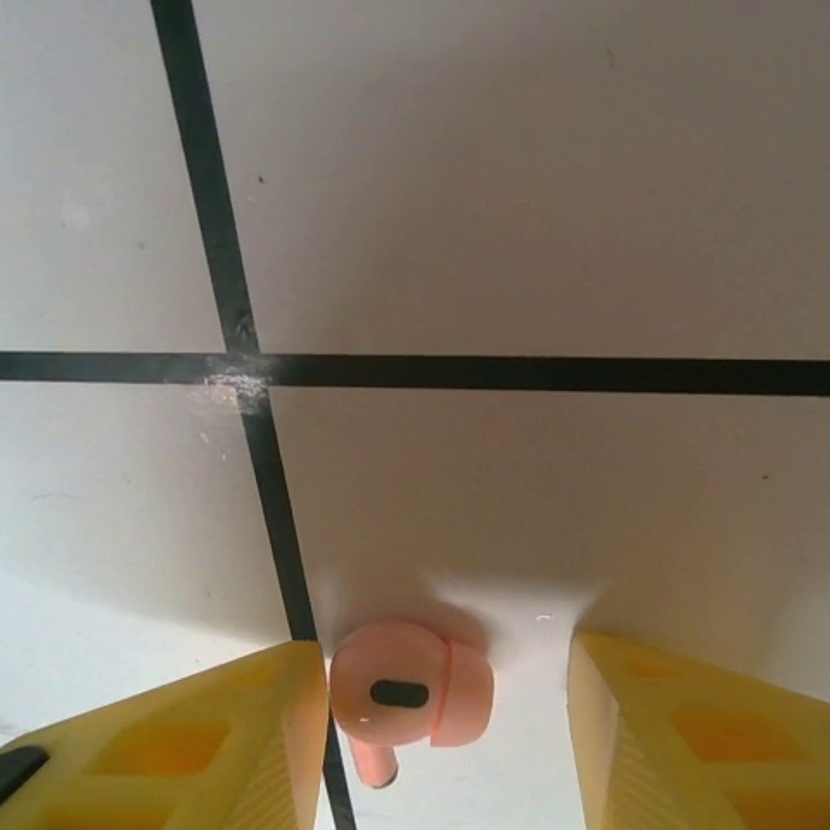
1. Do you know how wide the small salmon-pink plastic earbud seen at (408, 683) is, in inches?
0.8 inches
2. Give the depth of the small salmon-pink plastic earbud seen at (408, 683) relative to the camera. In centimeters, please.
8.8 centimeters
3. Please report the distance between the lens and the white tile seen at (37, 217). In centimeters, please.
7.2 centimeters
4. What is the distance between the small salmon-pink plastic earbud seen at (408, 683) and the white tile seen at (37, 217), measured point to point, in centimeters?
7.0 centimeters
